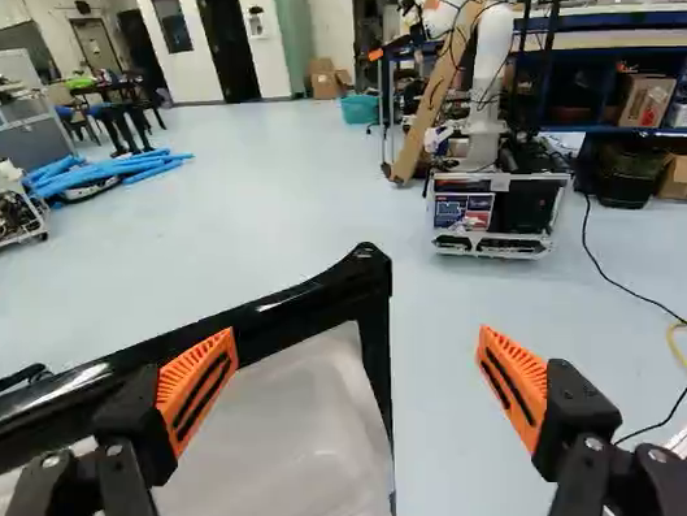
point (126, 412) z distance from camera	0.11 m
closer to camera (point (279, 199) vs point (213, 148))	point (279, 199)
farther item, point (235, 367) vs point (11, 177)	point (11, 177)
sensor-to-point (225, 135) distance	4.46 m
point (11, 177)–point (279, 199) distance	1.79 m
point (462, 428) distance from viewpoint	0.88 m
